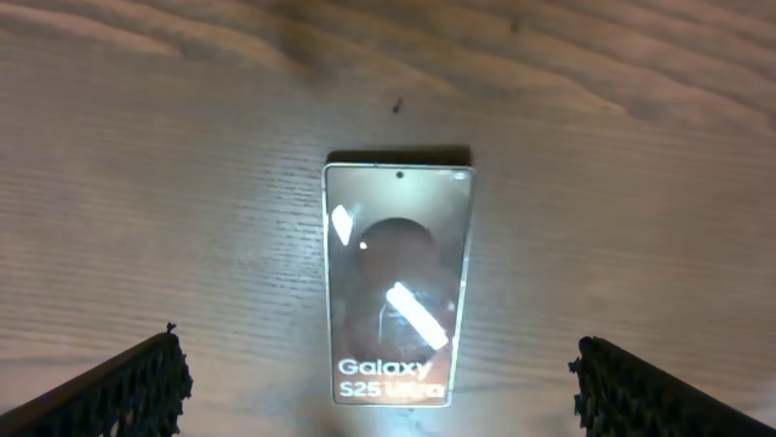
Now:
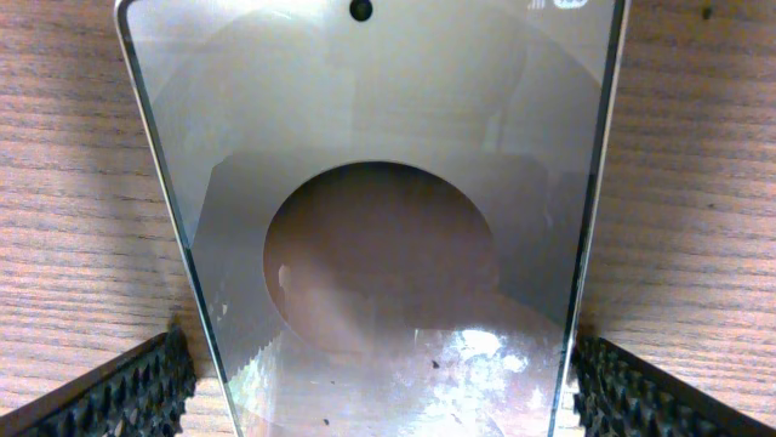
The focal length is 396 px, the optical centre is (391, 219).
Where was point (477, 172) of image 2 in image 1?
[429, 221]
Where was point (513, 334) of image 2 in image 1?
[441, 279]
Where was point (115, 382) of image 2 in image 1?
on the gripper
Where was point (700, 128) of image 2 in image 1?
[504, 208]
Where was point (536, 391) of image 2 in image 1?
[450, 304]
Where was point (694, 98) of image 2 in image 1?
[501, 199]
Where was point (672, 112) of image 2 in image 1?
[495, 203]
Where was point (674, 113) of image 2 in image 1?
[495, 203]
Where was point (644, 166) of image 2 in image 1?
[487, 220]
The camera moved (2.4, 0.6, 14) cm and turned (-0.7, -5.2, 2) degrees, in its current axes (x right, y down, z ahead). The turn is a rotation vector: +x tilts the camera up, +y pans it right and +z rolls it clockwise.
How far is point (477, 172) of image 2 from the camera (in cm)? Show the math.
Same point in image 1: (429, 221)
Lens distortion: small
With the camera's turn undone = (429, 221) rotated by (0.7, 5.2, -2) degrees = (466, 214)
Disparity in y = 214 - 172 = 42 px
Pixels from centre = 214 - 219 = -5 px
Depth = (focal length × move down - pixels from centre × move ahead) / disparity = (396 × 0.6 - (-5) × 14) / 42 = (237.6 - (-70)) / 42 = 307.6 / 42 = 7.3 cm
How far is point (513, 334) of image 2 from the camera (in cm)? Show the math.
Same point in image 1: (441, 279)
Lens distortion: small
With the camera's turn undone = (441, 279) rotated by (0.7, 5.2, -2) degrees = (480, 273)
Disparity in y = 273 - 334 = -61 px
Pixels from centre = 273 - 219 = 54 px
Depth = (focal length × move down - pixels from centre × move ahead) / disparity = (396 × 0.6 - 54 × 14) / (-61) = (237.6 - 756) / (-61) = -518.4 / (-61) = 8.5 cm
